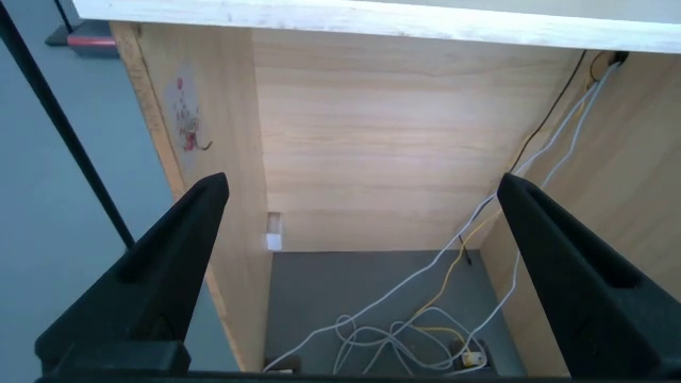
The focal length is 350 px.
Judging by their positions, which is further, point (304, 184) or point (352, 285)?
point (352, 285)

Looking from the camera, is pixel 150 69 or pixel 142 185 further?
pixel 142 185

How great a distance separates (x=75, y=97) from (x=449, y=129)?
60.10 inches

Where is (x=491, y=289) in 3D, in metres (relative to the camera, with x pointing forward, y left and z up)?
(1.193, -0.486, -0.297)

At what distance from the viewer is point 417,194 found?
1057 millimetres

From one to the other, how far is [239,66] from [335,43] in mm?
235

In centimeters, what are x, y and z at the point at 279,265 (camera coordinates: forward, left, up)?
(117.3, 21.0, -21.4)

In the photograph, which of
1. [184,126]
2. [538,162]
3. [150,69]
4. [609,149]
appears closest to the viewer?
[150,69]

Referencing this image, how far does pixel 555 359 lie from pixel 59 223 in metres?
1.565

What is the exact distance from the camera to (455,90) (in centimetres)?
82.3

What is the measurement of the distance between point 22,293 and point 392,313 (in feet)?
3.610

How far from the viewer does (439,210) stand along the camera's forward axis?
1.118 m

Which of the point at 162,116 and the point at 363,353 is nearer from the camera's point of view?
the point at 162,116

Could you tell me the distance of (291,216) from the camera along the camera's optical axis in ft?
3.513

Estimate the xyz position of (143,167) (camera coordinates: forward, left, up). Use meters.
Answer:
(1.305, 0.733, 0.119)

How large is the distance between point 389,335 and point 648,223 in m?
0.682

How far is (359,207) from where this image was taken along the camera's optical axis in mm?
1075

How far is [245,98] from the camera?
0.622 m

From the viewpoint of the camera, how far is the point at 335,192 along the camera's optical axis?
1014 millimetres

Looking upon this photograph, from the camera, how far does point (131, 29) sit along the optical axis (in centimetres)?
21.2

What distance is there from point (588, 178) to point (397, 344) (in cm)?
66.3

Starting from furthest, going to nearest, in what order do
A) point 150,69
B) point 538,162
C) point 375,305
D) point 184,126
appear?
point 375,305 → point 538,162 → point 184,126 → point 150,69

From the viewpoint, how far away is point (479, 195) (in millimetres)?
1089
